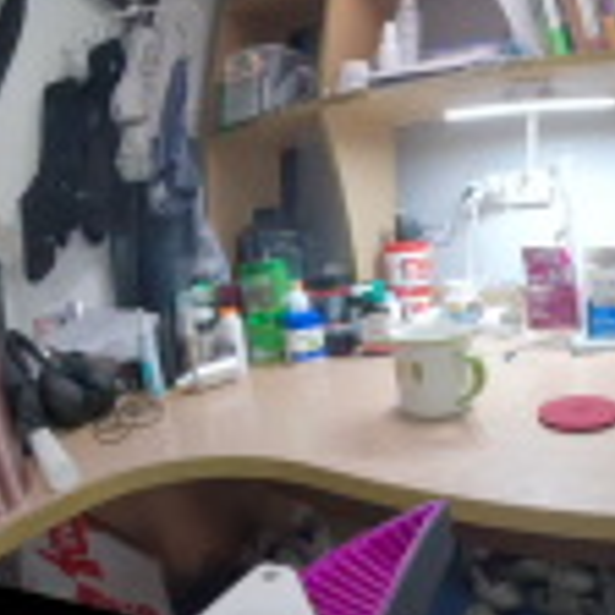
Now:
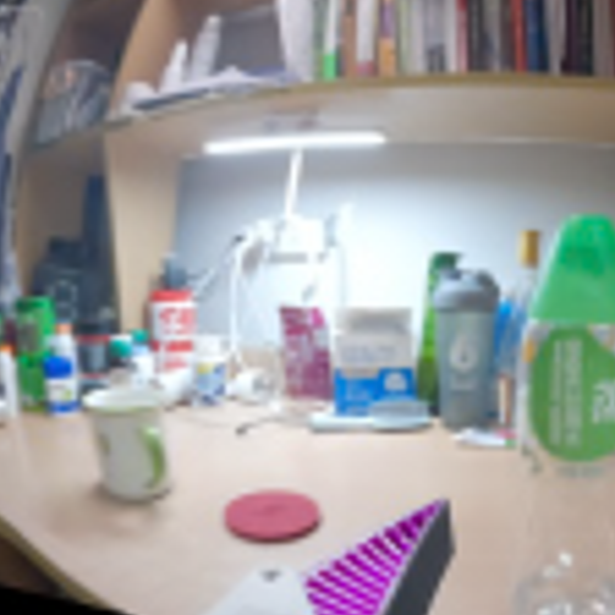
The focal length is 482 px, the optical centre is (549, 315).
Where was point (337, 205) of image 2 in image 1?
[557, 159]
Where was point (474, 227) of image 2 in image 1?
out of view
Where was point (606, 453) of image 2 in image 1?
out of view
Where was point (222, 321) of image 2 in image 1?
[459, 266]
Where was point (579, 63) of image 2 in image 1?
out of view
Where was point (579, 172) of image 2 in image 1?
out of view
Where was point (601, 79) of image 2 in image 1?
out of view
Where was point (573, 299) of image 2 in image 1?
out of view
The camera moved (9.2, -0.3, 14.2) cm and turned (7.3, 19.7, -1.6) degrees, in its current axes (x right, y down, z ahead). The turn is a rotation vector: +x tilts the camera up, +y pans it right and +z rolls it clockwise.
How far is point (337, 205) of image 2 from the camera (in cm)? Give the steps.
In image 1: (557, 159)
Lens distortion: too large to triangulate
Estimated depth ≈ 86.0 cm
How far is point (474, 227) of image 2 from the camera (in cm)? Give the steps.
In image 1: out of view, so can't triangulate
Estimated depth ≈ 88.8 cm
